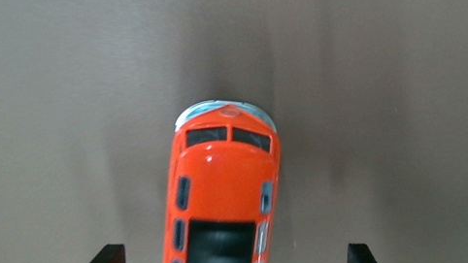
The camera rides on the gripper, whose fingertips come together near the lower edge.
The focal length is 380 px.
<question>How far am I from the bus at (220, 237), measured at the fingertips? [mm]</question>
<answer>About 14 millimeters from the bus at (220, 237).</answer>
